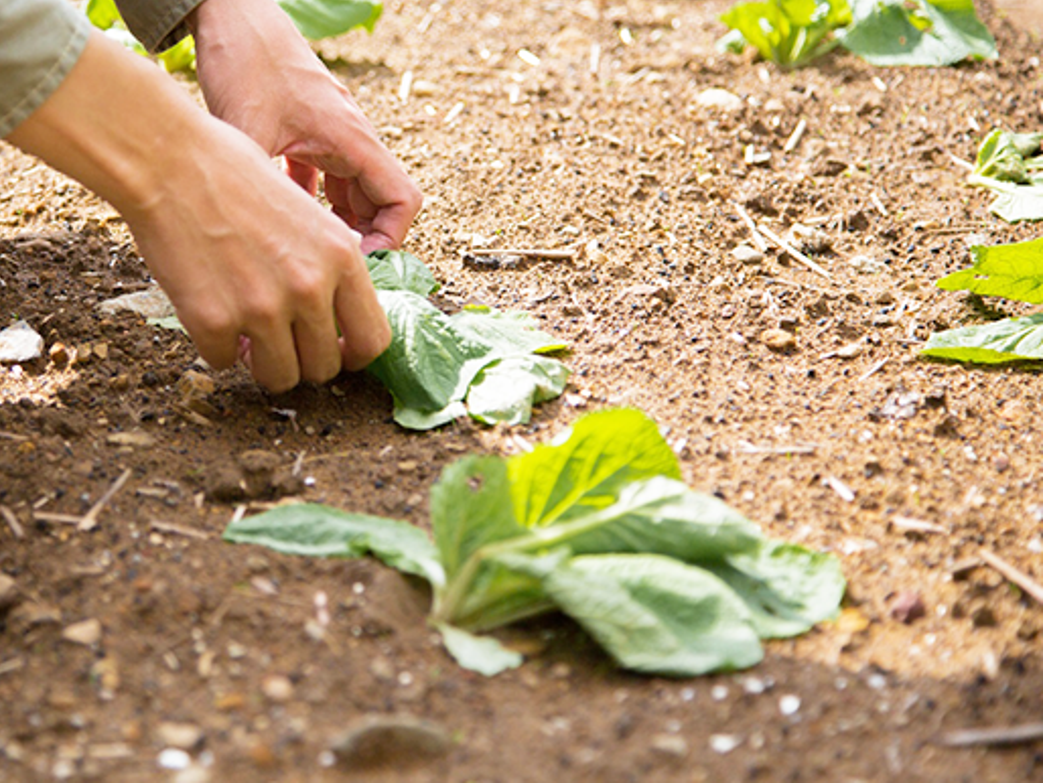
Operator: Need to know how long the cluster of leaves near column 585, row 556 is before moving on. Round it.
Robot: The estimated length of the cluster of leaves near column 585, row 556 is 28 centimeters.
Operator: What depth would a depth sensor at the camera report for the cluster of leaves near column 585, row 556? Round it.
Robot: The camera is separated from the cluster of leaves near column 585, row 556 by 99 centimeters.
